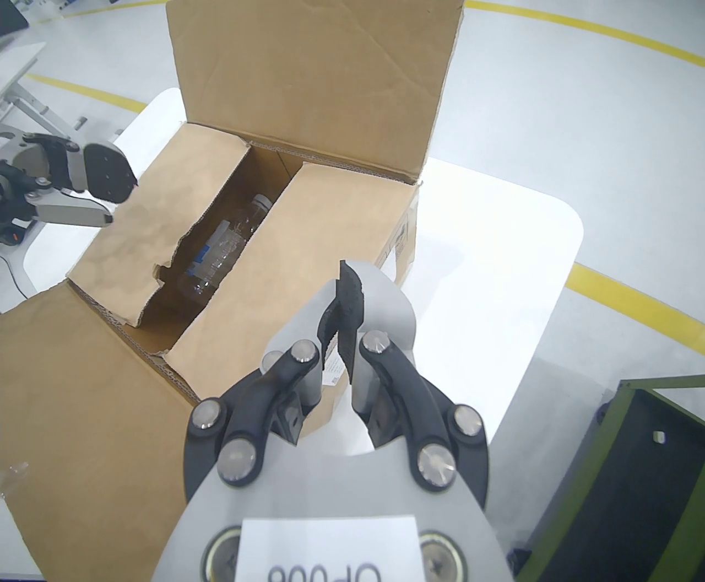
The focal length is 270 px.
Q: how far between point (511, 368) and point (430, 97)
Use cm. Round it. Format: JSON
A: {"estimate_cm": 28}
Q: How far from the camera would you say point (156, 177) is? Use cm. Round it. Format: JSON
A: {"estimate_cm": 30}
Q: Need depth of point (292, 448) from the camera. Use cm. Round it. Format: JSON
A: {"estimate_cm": 6}
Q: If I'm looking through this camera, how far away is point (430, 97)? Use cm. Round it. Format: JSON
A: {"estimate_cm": 18}
